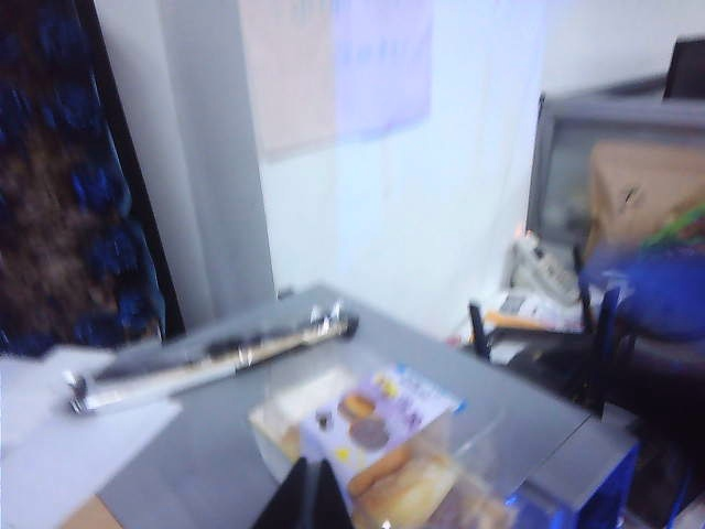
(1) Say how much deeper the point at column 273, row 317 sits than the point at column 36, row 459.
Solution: Roughly 5.7 inches
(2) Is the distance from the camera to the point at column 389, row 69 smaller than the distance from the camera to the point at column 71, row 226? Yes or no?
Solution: No
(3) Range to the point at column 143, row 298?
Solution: Roughly 21.8 inches
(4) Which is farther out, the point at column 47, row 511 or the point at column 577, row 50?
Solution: The point at column 577, row 50
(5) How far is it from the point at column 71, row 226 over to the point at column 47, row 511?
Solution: Roughly 12.9 inches
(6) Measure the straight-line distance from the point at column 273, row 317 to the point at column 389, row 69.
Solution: Roughly 14.7 inches
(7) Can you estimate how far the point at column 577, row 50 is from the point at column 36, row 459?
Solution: Roughly 52.7 inches
